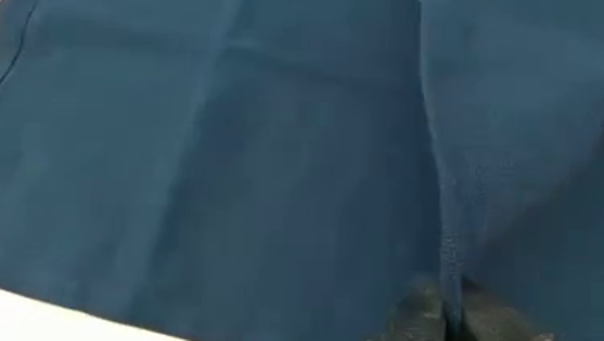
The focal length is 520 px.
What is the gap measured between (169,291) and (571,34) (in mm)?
179

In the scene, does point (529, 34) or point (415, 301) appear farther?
point (529, 34)

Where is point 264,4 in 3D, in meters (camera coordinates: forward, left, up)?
(0.224, 0.014, 0.067)

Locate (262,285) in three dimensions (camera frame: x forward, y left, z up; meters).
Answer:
(0.188, 0.014, -0.041)

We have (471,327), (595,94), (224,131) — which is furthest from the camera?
(224,131)

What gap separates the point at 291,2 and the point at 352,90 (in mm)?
47

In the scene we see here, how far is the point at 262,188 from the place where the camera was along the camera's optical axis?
200 millimetres

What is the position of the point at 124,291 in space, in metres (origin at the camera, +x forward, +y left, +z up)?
(0.194, 0.062, -0.043)

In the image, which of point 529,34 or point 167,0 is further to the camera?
point 167,0

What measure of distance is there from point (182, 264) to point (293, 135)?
63 millimetres

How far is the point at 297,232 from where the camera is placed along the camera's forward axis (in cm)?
19.3

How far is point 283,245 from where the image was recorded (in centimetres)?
19.2

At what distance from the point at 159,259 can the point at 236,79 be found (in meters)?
0.075

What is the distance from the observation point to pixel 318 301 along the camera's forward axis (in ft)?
0.603

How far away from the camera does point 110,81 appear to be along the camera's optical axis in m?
0.226

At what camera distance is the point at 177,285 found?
193mm

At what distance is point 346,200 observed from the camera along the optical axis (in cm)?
19.5

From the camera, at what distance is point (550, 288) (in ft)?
0.534

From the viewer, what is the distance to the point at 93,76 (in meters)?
0.228

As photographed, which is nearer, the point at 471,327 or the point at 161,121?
the point at 471,327

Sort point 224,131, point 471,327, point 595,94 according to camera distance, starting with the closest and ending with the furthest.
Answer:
point 471,327 → point 595,94 → point 224,131

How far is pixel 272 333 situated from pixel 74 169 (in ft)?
0.323

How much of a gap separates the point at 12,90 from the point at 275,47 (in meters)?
0.107
